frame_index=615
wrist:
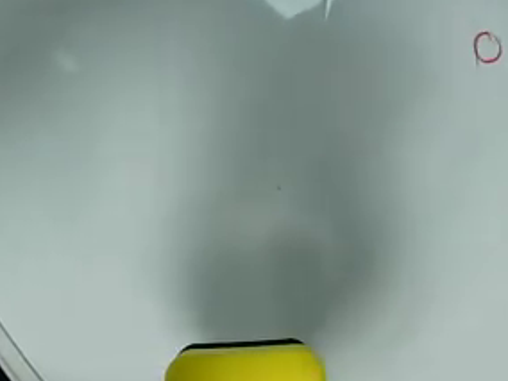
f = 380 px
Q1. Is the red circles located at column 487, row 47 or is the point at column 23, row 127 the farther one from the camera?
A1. The red circles located at column 487, row 47.

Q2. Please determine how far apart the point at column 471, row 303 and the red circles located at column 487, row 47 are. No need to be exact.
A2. 18 cm.

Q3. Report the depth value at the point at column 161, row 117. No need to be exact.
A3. 19 cm.

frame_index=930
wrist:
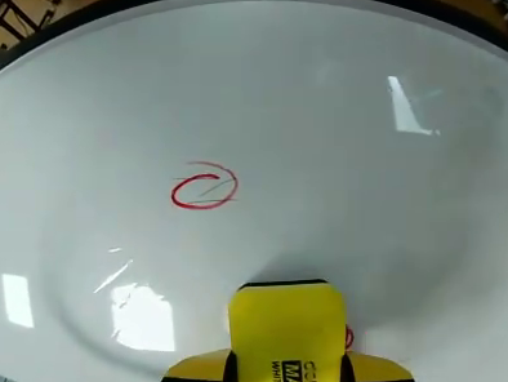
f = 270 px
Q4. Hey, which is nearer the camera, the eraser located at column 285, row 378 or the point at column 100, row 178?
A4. The eraser located at column 285, row 378.

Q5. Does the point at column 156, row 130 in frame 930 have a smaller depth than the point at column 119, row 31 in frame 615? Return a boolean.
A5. True

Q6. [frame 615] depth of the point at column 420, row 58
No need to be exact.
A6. 21 cm.

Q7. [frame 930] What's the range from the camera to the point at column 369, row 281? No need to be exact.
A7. 13 cm.

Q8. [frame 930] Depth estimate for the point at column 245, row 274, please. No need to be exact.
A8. 14 cm.

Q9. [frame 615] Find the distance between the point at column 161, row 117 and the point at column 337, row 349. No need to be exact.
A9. 15 cm.

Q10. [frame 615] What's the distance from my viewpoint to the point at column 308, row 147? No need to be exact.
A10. 19 cm.

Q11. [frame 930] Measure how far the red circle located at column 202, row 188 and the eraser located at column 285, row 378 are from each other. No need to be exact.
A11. 10 cm.

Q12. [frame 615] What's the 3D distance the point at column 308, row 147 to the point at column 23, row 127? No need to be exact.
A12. 16 cm.

